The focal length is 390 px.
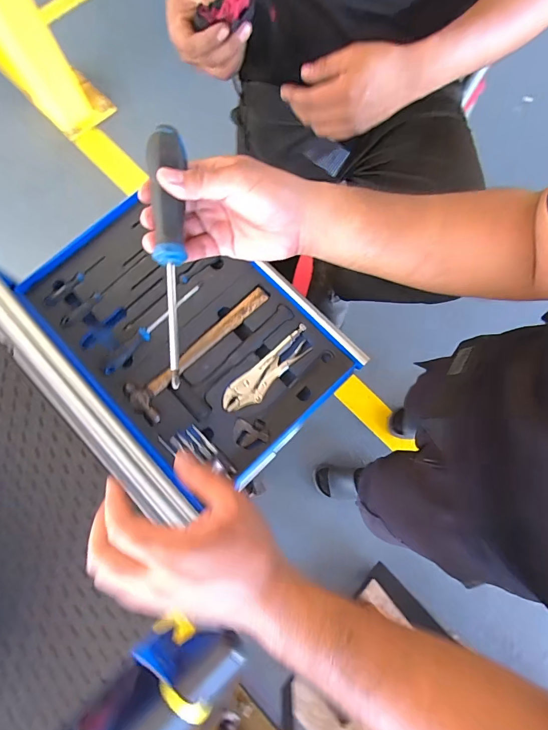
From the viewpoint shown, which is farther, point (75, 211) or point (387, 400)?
point (75, 211)

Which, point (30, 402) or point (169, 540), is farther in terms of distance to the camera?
point (30, 402)

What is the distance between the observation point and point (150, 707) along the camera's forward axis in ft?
1.381

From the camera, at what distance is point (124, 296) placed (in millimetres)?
803

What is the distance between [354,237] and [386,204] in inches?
1.63

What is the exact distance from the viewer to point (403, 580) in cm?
123.1

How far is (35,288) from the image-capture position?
0.824 m

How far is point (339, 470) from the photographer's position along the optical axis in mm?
1319

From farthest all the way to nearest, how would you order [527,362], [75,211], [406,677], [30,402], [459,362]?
[75,211]
[459,362]
[30,402]
[527,362]
[406,677]

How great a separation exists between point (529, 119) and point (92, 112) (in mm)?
1729

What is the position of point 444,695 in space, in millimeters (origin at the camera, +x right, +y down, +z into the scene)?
(110, 215, 251)

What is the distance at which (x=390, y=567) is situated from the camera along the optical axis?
125.8cm

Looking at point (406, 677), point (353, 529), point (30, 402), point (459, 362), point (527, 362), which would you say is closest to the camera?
point (406, 677)

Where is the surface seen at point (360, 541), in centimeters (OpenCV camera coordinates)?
(28.9, 59.2, 129.3)

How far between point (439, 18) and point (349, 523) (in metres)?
1.279

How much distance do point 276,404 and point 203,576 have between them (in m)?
0.485

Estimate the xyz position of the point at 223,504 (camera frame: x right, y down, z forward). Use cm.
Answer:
(-3.7, 10.4, 28.7)

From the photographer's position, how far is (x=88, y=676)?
0.342 meters

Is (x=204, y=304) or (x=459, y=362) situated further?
(x=204, y=304)

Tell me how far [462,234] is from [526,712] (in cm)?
36.1

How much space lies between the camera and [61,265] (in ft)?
2.719

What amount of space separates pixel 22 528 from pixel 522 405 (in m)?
0.496

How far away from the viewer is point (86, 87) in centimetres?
169.5
